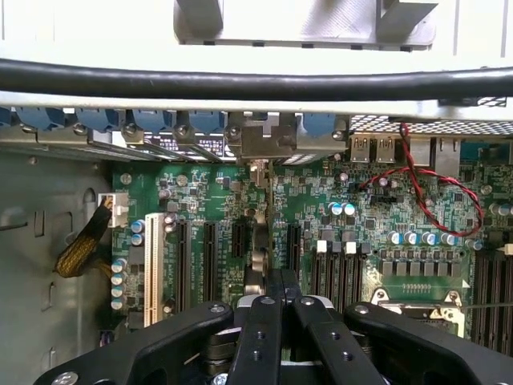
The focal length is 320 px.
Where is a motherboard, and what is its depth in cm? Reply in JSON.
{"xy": [355, 244], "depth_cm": 21.7}
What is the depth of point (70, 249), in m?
0.168
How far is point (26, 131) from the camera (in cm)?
12.4
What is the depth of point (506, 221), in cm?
23.7
